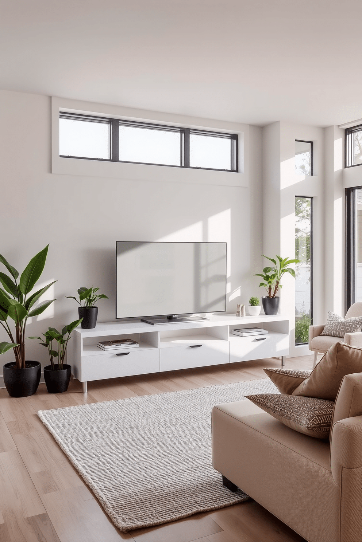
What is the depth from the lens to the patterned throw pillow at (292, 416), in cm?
190.7
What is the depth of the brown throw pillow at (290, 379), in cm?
220.3
